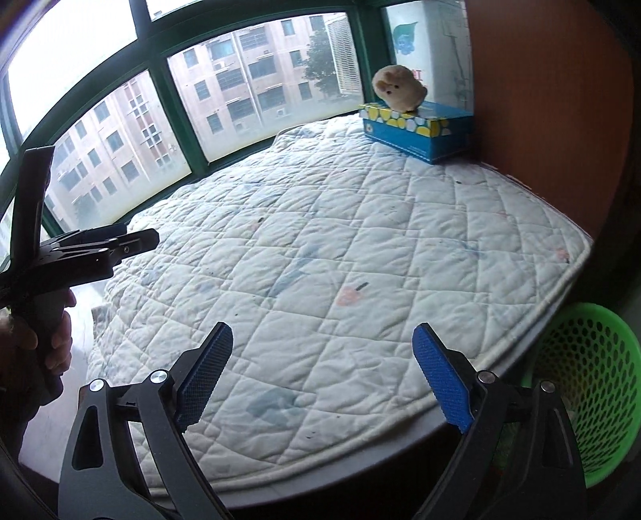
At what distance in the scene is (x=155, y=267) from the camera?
376mm

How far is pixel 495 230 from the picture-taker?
260mm

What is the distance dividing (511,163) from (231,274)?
1.608 feet

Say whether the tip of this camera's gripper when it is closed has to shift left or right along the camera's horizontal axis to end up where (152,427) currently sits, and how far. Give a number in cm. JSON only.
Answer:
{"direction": "left", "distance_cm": 4.9}

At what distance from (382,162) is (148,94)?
0.66 m

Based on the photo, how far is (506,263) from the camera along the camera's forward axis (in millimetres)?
223

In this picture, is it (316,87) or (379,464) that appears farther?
(316,87)

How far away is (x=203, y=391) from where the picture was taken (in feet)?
0.25

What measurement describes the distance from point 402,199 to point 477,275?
0.17m

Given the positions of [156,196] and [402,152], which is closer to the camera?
[402,152]

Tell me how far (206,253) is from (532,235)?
48.0 centimetres

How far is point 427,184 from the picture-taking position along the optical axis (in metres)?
0.36

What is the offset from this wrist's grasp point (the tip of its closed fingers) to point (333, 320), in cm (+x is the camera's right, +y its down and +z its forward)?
(1.0, 2.4, 10.7)

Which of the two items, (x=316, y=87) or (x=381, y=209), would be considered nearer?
(x=381, y=209)

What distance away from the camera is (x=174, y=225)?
468 mm

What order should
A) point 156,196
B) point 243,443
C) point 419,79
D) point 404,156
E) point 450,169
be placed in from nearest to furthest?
1. point 243,443
2. point 450,169
3. point 404,156
4. point 156,196
5. point 419,79

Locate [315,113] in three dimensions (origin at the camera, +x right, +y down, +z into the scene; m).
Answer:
(-0.023, -0.467, 0.694)

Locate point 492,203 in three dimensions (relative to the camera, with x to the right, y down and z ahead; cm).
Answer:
(25.1, -8.1, 29.5)

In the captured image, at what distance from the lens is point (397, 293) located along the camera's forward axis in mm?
239

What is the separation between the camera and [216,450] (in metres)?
0.16

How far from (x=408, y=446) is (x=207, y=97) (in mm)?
821

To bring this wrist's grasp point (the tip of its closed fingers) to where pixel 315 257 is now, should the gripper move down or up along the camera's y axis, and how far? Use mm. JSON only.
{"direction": "up", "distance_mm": 38}

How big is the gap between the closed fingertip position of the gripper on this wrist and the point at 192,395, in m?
0.08

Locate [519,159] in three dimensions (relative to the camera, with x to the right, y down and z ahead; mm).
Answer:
(333, -168, 295)

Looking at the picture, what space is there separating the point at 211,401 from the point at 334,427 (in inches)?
4.82

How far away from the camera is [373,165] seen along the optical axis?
1.429 feet

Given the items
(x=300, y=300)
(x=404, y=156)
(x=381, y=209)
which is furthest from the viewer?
(x=404, y=156)
